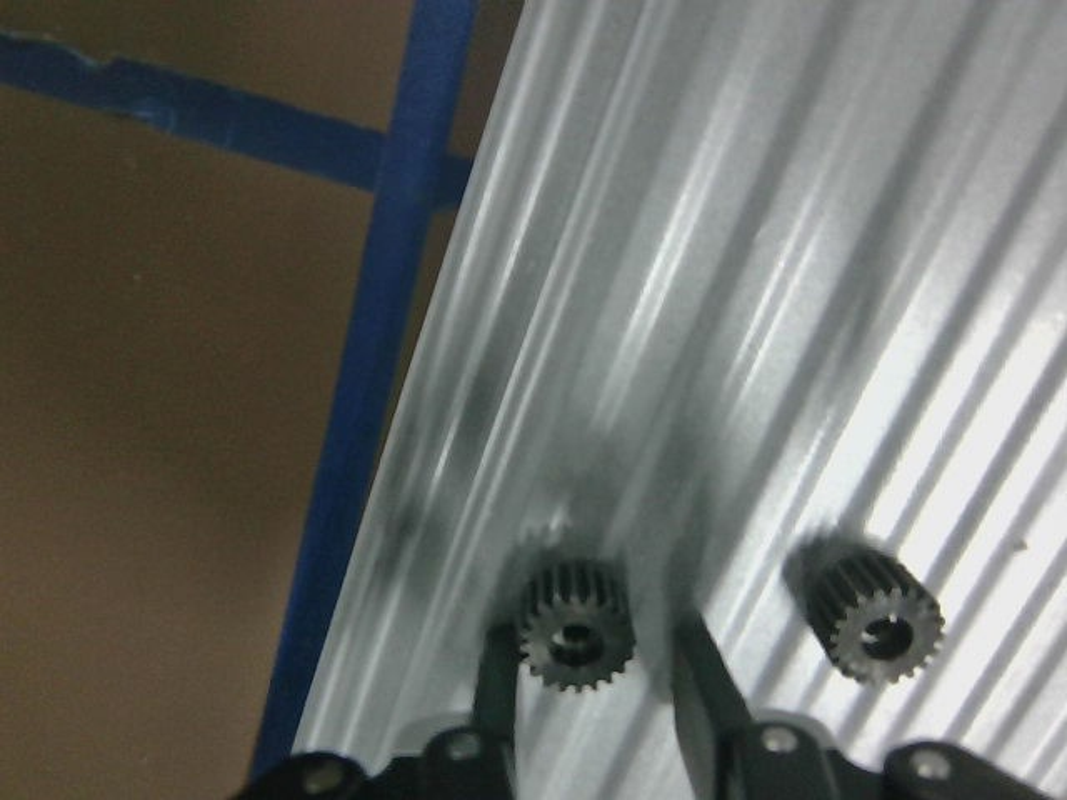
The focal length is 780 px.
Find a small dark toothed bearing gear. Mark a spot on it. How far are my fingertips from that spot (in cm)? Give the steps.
Where the fingertips would meet: pixel (593, 679), depth ≈ 16.0 cm
Small dark toothed bearing gear: pixel (576, 632), depth ≈ 14.9 cm
Ahead = object depth - fingertip depth = 14.9 - 16.0 = -1.1 cm
Right of the fingertips ≈ -0.4 cm
Down from the fingertips ≈ -1.3 cm
Total distance = sqrt(ahead^2 + right^2 + down^2) = sqrt((-1.1)^2 + (-0.4)^2 + (-1.3)^2) = 1.7 cm
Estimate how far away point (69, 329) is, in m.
0.142
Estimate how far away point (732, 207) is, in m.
0.131
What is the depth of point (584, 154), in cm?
12.9
